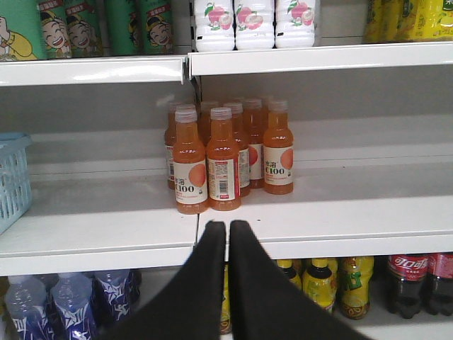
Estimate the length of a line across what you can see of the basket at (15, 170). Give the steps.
True size ~ 17.0 cm
Endpoints: (15, 133), (15, 220)
Size in the image = 220 - 133 = 87 px
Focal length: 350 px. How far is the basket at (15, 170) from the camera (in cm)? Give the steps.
Distance = focal length * true size / size in the image = 350 * 17.0 / 87 = 68.4 cm
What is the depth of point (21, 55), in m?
0.504
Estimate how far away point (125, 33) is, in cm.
73.9
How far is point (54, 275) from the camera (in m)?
0.708
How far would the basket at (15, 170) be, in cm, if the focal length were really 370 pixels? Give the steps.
Distance = focal length * true size / size in the image = 370 * 17.0 / 87 = 72.3 cm
